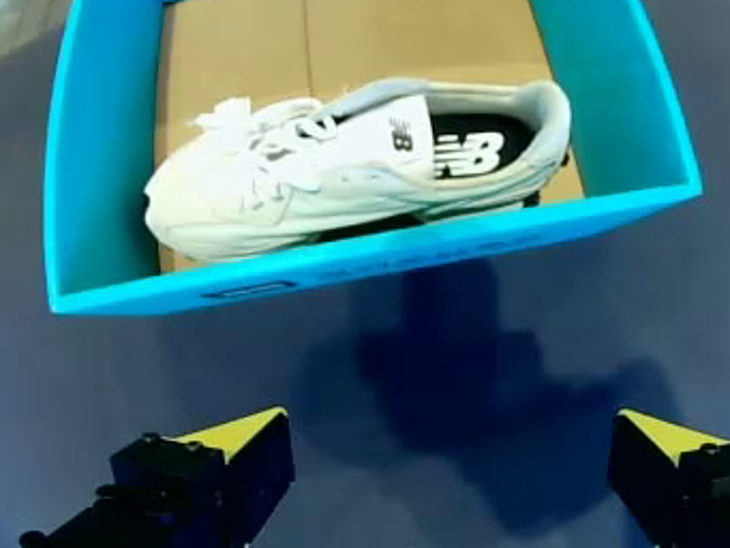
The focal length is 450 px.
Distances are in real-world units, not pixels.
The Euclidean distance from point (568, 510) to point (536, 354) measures 147 millimetres.
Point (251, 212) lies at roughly 269 millimetres from the camera.
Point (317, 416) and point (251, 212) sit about 163 millimetres from each other.
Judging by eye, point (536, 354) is 332 millimetres from the camera.
